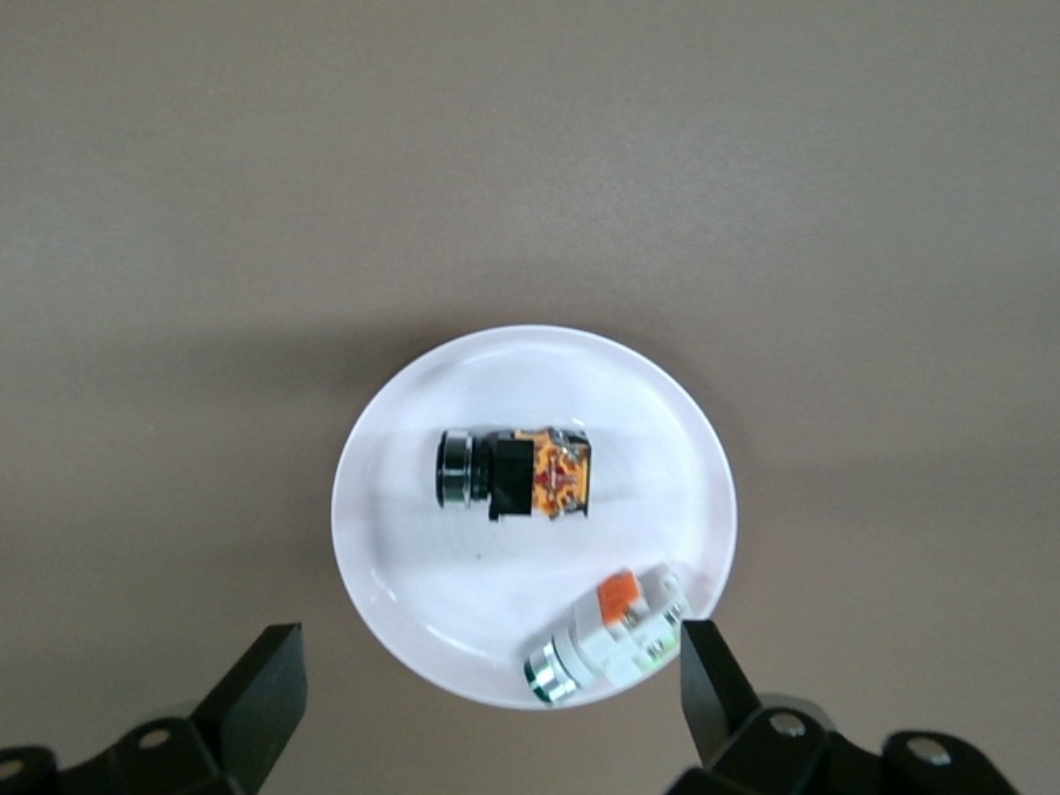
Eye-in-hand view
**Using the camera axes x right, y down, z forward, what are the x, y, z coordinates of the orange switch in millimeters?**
(-10, 32, 275)

